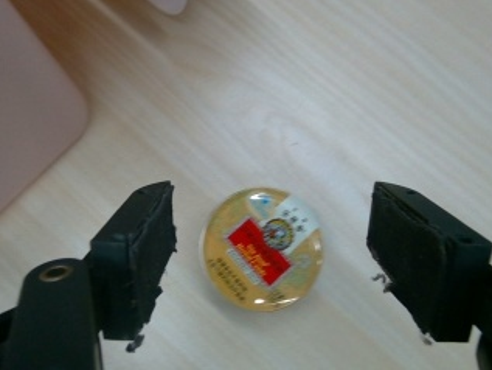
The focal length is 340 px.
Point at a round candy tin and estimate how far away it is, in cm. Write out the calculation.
Position in the image: (261, 246)
Opposite edges: (262, 188), (262, 310)
Apparent size = 310 - 188 = 122 px
Physical size ≈ 6.7 cm
Depth = focal length * physical size / apparent size = 340 * 6.7 / 122 = 18.7 cm
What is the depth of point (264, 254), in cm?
19.0
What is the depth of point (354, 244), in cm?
22.1
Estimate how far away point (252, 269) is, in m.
0.188
